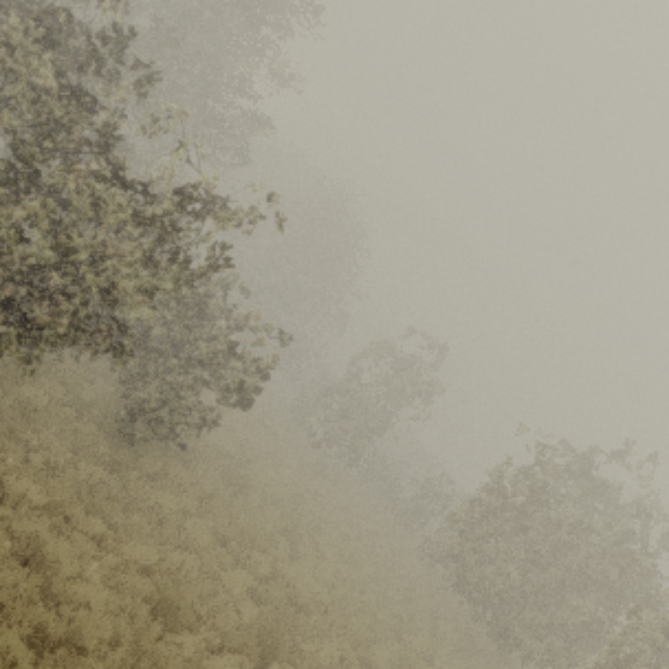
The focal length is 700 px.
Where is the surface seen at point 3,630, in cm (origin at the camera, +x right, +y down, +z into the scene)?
(-309, 276, 646)

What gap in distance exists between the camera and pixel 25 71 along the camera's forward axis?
8.68 metres

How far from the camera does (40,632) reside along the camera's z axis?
7.35 metres

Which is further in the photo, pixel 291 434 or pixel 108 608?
pixel 291 434

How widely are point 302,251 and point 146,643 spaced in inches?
1356

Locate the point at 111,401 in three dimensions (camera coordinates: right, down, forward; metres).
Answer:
(-4.98, 1.50, 15.50)

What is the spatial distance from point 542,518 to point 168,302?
12408 millimetres

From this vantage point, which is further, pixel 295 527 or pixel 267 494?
pixel 267 494

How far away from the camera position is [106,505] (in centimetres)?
1106

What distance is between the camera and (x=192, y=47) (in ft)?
84.9

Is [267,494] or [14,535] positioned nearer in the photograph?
[14,535]

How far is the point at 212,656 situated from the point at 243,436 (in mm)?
14792

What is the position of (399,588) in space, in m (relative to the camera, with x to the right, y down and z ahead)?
(1.74, 6.93, 19.21)

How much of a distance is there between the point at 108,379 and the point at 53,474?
7.45m

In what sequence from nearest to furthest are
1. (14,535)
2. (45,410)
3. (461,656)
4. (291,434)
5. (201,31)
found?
(14,535), (45,410), (461,656), (201,31), (291,434)

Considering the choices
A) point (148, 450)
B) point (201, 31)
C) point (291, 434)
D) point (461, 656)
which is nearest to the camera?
point (148, 450)

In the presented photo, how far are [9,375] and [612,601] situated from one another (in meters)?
16.2

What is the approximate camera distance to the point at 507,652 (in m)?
19.1

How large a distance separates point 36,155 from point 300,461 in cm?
2091

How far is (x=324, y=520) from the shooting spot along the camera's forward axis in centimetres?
2103

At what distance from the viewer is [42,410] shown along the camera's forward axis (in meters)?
12.9

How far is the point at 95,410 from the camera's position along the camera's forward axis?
49.3 feet
